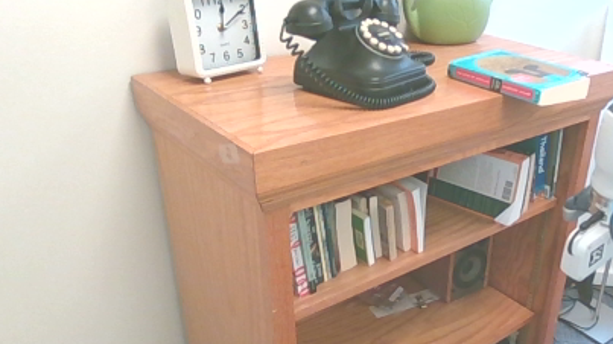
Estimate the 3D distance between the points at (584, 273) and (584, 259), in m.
0.031
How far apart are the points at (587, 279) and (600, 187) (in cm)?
15.8
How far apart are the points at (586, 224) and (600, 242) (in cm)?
4.6
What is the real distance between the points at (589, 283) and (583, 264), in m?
0.078
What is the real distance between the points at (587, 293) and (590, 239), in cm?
13.4
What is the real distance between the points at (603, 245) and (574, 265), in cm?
5.6
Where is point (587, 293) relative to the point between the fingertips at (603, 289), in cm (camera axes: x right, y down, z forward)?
-4.1, -0.1, -5.2
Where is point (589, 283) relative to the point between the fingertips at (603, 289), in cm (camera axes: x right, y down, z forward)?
-4.5, -1.7, -7.1
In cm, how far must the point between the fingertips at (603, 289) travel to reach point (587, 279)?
9.6
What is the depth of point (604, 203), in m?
0.846
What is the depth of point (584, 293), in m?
0.961
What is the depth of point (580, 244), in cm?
85.6
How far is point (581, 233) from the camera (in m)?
0.856
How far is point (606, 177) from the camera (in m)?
0.824
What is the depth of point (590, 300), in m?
0.968
